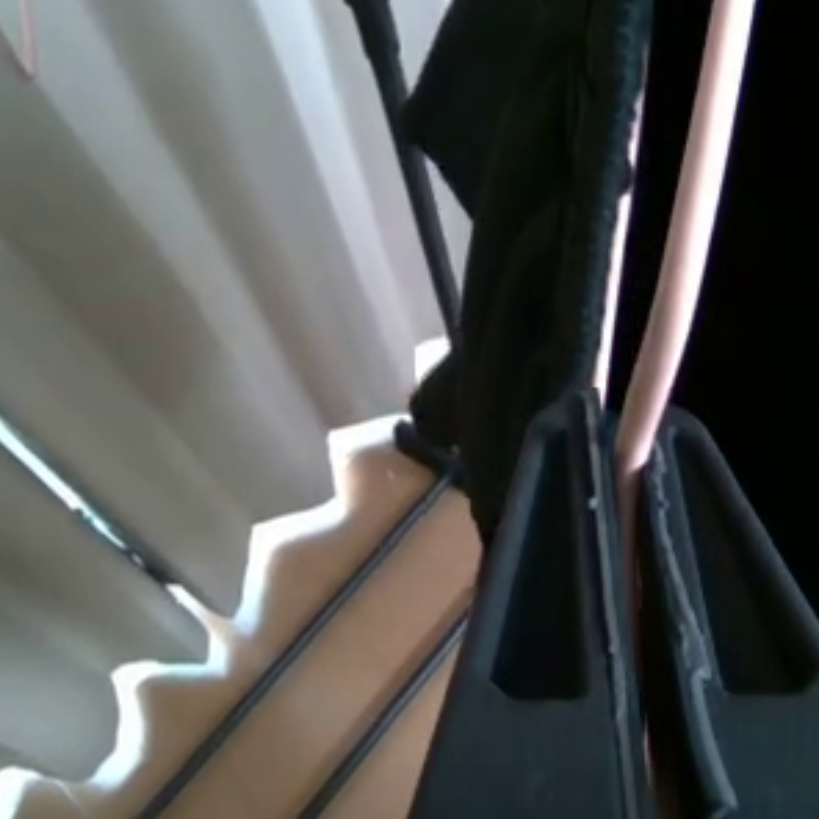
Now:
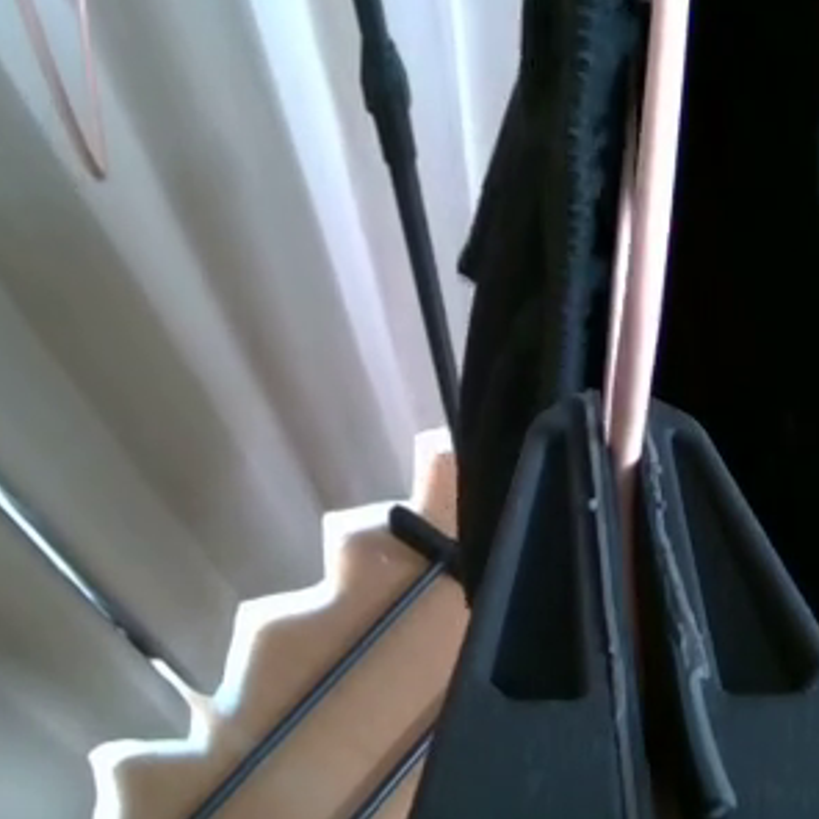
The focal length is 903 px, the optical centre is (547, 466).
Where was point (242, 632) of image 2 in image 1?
[256, 554]
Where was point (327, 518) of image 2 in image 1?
[332, 436]
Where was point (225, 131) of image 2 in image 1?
[198, 32]
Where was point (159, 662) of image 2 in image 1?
[175, 587]
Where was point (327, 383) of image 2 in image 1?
[323, 298]
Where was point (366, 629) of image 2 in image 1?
[377, 545]
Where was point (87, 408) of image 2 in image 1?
[78, 333]
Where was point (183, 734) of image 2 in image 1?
[201, 657]
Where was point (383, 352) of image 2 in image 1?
[378, 264]
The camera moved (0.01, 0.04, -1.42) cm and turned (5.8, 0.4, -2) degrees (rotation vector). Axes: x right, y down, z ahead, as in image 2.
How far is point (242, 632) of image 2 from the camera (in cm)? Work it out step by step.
Same point in image 1: (256, 554)
Lens distortion: small
Corrected for the turn = (256, 554) rotated by (-5.8, -0.4, 2) degrees = (240, 637)
Shift in y = 637 - 632 = 5 px, too small to triangulate
Estimated depth ≈ 125.6 cm
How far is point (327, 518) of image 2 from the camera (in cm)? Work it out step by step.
Same point in image 1: (332, 436)
Lens distortion: small
Corrected for the turn = (332, 436) rotated by (-5.8, -0.4, 2) degrees = (325, 520)
Shift in x = 325 - 327 = -2 px, too small to triangulate
Estimated depth ≈ 133.8 cm
